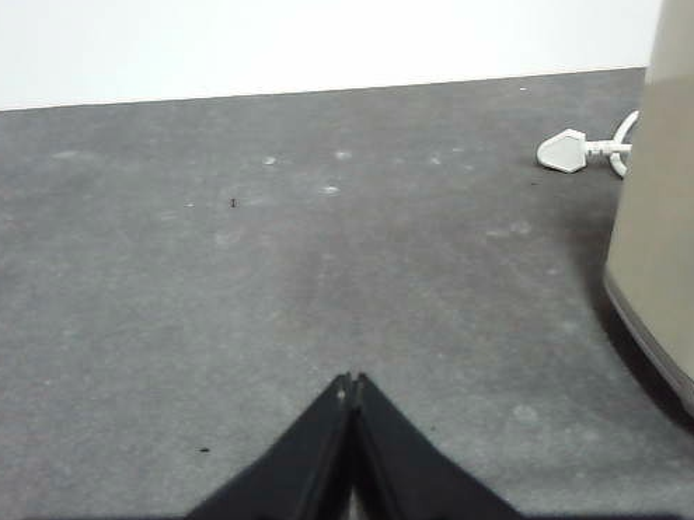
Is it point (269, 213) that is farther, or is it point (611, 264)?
point (269, 213)

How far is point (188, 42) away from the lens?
68.7cm

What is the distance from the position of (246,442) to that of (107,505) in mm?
60

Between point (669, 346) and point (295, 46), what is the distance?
0.54 meters

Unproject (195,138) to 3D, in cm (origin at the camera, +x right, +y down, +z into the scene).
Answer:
(-14.4, -11.7, 61.1)

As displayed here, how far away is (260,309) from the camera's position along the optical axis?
14.52 inches

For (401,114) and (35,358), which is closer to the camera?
(35,358)

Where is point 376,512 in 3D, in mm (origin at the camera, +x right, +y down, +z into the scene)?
(4, 37, 93)

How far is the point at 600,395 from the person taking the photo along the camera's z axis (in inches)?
11.81

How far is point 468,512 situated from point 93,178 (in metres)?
0.52

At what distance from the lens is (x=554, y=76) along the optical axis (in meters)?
0.73

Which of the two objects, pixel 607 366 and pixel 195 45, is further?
pixel 195 45

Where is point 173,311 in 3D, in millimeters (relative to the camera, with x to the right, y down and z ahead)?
(-100, 30, 368)

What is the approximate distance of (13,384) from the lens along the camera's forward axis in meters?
0.32

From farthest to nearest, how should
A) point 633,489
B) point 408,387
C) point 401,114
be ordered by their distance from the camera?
point 401,114
point 408,387
point 633,489

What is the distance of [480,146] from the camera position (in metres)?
0.57

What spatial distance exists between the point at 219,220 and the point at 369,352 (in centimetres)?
18.4

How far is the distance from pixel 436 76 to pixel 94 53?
1.227 ft

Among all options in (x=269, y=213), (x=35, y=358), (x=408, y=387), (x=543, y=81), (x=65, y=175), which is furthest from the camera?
(x=543, y=81)

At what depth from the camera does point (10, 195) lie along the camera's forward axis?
1.674 ft

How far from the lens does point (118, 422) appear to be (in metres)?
0.30

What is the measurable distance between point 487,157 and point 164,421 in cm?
36.3

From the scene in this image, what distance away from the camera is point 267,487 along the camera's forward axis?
0.09m
